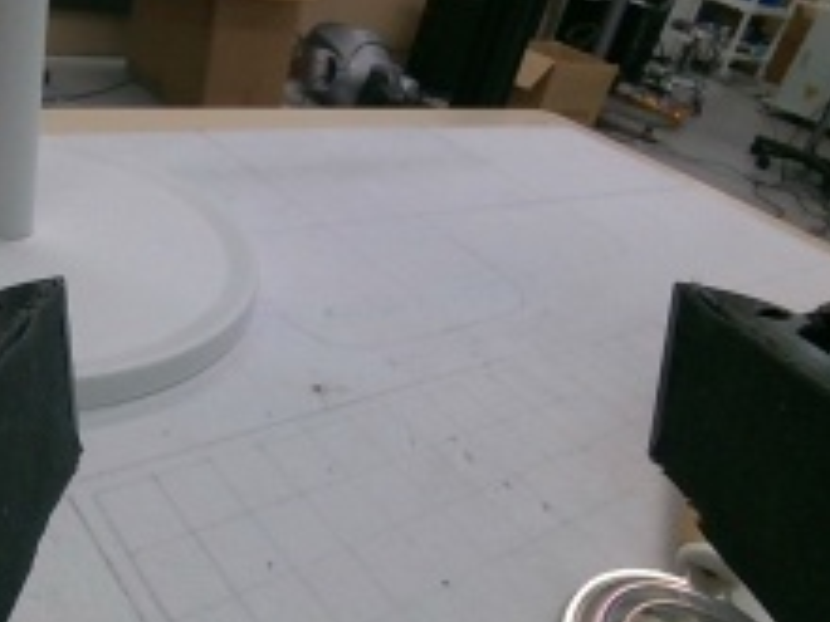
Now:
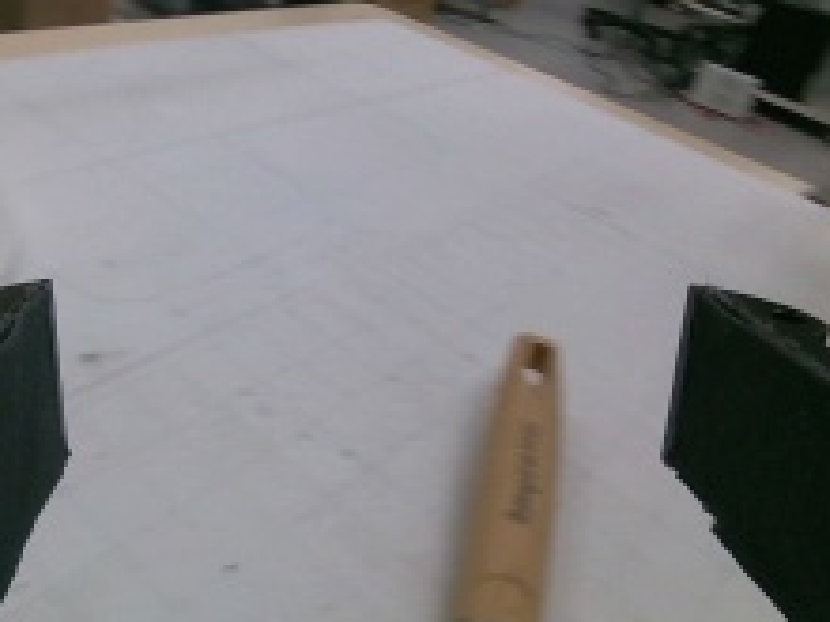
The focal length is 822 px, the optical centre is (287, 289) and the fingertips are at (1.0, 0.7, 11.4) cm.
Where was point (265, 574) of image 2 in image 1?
[476, 594]
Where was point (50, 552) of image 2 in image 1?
[292, 544]
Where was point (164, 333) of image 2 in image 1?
[380, 378]
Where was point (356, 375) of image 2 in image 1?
[552, 439]
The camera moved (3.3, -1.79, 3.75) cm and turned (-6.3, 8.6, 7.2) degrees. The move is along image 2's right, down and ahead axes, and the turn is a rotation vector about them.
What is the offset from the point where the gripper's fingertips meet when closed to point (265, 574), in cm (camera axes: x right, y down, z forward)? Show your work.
Same point in image 1: (476, 594)
Lens distortion: small
Corrected for the turn = (476, 594) rotated by (6.3, -8.6, -7.2) degrees = (375, 472)
Parallax in x = 375 - 265 = 110 px
Pixels from centre = 375 - 287 = 88 px
Depth = (focal length * move right - pixels from centre * move ahead) / parallax = (822 * 3.3 - 88 * 3.75) / 110 = (2712.6 - 330) / 110 = 2382.6 / 110 = 21.7 cm
Right of the camera = (x - centre x) * depth / focal length = (265 - 287) * 21.7 / 822 = -0.6 cm
Down from the camera = (y - centre y) * depth / focal length = (574 - 289) * 21.7 / 822 = 7.5 cm
Offset = (right, down, depth) - fingertips = (-0.6, 7.5, 21.7) - (1.0, 0.7, 11.4) = (-1.6, 6.8, 10.3) cm
Would closing now pinch that exact spot? no
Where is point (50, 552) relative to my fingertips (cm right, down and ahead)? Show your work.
Same point in image 1: (292, 544)
Lens distortion: small
Corrected for the turn = (292, 544) rotated by (6.3, -8.6, -7.2) degrees = (195, 455)
Parallax in x = 195 - 50 = 145 px
Pixels from centre = 195 - 287 = -92 px
Depth = (focal length * move right - pixels from centre * move ahead) / parallax = (822 * 3.3 - (-92) * 3.75) / 145 = (2712.6 - (-345)) / 145 = 3057.6 / 145 = 21.1 cm
Right of the camera = (x - centre x) * depth / focal length = (50 - 287) * 21.1 / 822 = -6.1 cm
Down from the camera = (y - centre y) * depth / focal length = (552 - 289) * 21.1 / 822 = 6.8 cm
Offset = (right, down, depth) - fingertips = (-6.1, 6.8, 21.1) - (1.0, 0.7, 11.4) = (-7.1, 6.1, 9.7) cm
Would closing now pinch that exact spot? no
